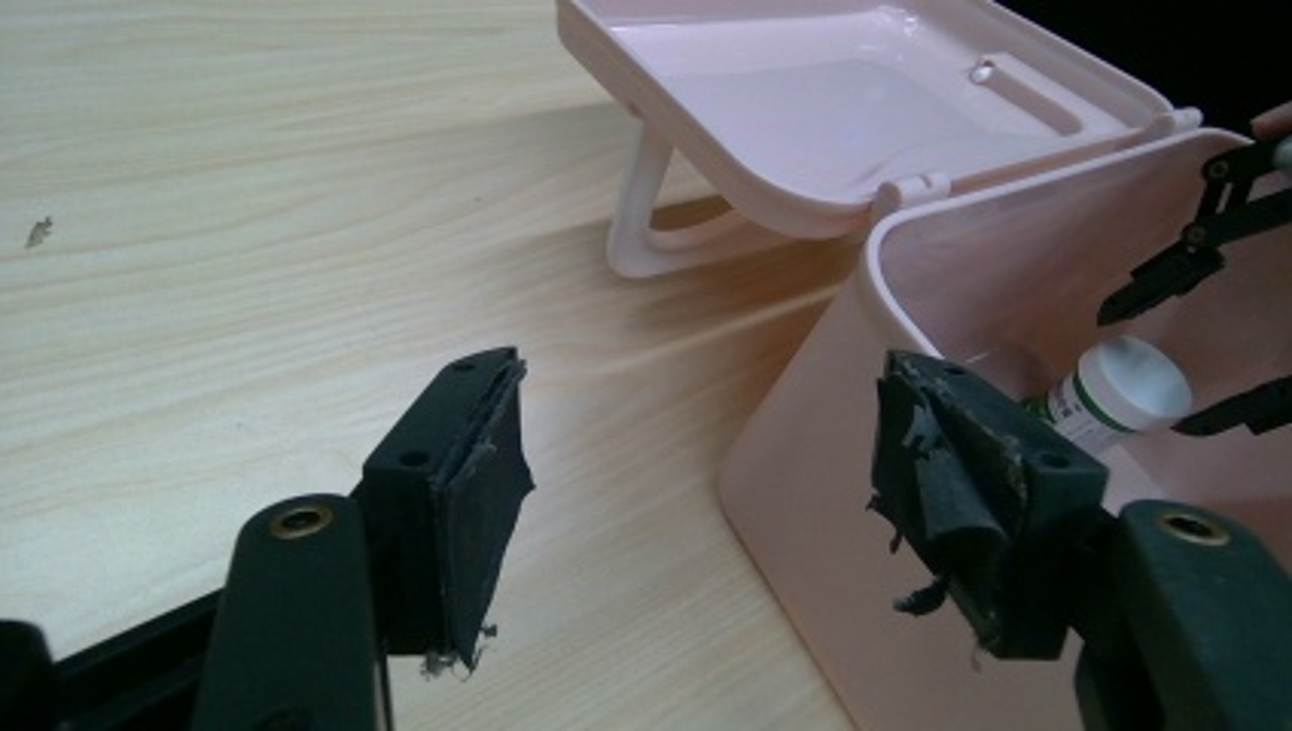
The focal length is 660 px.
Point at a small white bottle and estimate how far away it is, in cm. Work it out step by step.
Pixel: (1122, 394)
Endpoints: (1086, 351), (1127, 433)
Span in the image = √((1127 − 1086)² + (433 − 351)²) = 92 px
True span ≈ 3.6 cm
Depth = focal length × true span / span in the image = 660 × 3.6 / 92 = 25.8 cm
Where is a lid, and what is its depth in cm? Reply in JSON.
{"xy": [818, 98], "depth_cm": 27.2}
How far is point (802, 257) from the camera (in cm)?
34.4
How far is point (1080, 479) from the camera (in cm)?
7.0
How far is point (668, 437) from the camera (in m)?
0.263
